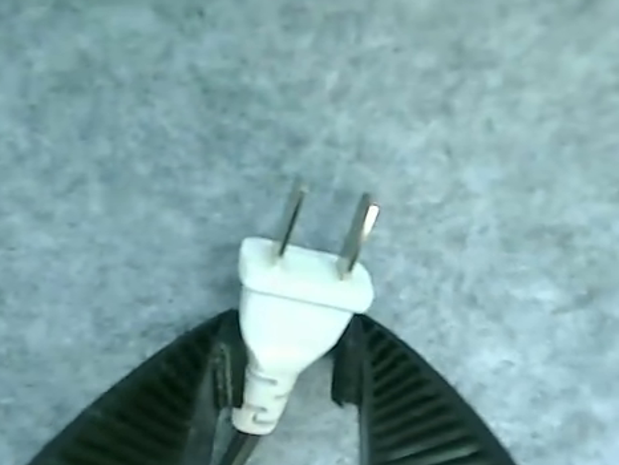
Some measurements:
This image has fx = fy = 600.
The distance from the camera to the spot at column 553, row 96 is 0.112 meters.
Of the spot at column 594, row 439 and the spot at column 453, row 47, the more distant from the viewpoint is the spot at column 594, row 439.
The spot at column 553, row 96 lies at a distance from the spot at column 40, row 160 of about 0.098 meters.
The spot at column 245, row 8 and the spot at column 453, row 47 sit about 0.038 meters from each other.
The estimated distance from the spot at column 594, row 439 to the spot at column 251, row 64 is 0.113 meters.
